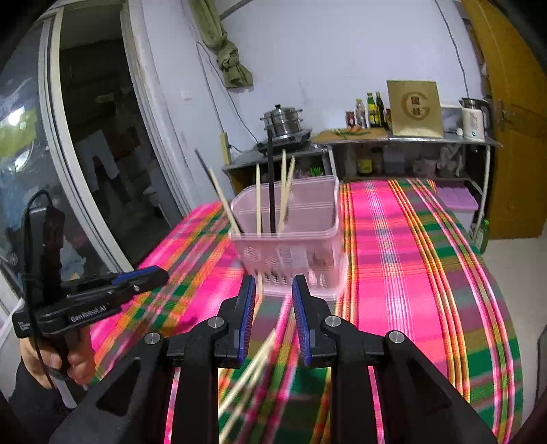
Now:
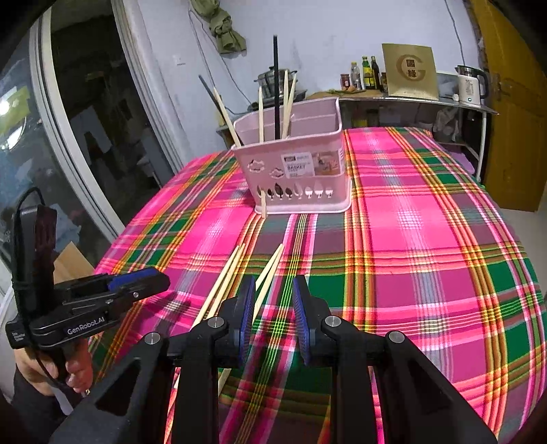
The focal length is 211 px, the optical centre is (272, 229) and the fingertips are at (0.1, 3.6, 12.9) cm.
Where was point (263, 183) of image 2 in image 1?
[259, 269]
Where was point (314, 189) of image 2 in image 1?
[308, 277]
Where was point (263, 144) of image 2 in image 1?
[259, 239]
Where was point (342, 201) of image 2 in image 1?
[335, 287]
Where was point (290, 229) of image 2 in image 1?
[284, 314]
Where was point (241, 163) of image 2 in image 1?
[238, 250]
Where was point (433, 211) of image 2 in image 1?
[425, 296]
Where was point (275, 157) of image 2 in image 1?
[271, 249]
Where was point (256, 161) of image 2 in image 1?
[252, 249]
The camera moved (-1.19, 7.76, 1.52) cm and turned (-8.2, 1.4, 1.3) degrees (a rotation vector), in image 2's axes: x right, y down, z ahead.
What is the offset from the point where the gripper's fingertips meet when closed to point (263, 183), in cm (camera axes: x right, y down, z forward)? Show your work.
Match in image 1: (259, 269)
Lens distortion: small
Corrected for the turn = (259, 269) rotated by (8.2, -1.4, -1.3) degrees = (255, 239)
Disparity in y = 239 - 183 = 56 px
Pixels from centre = 239 - 229 = 10 px
Depth = (focal length * move down - pixels from centre * move ahead) / disparity = (211 * 7.76 - 10 * 1.52) / 56 = (1637.36 - 15.2) / 56 = 1622.16 / 56 = 29.0 cm
Right of the camera = (x - centre x) * depth / focal length = (263 - 272) * 29.0 / 211 = -1.2 cm
Down from the camera = (y - centre y) * depth / focal length = (183 - 229) * 29.0 / 211 = -6.3 cm
From the fingertips = (right, down, depth) - fingertips = (-1.2, -6.3, 29.0) - (0.1, 3.6, 12.9) = (-1.3, -9.9, 16.1) cm
Between the fingers? no
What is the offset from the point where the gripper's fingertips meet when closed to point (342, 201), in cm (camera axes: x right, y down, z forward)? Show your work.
Match in image 1: (335, 287)
Lens distortion: too large to triangulate
Depth ≈ 26.9 cm
Right of the camera ≈ 9.4 cm
Down from the camera ≈ -3.7 cm
From the fingertips = (right, down, depth) - fingertips = (9.4, -3.7, 26.9) - (0.1, 3.6, 12.9) = (9.3, -7.3, 14.0) cm
Between the fingers? no
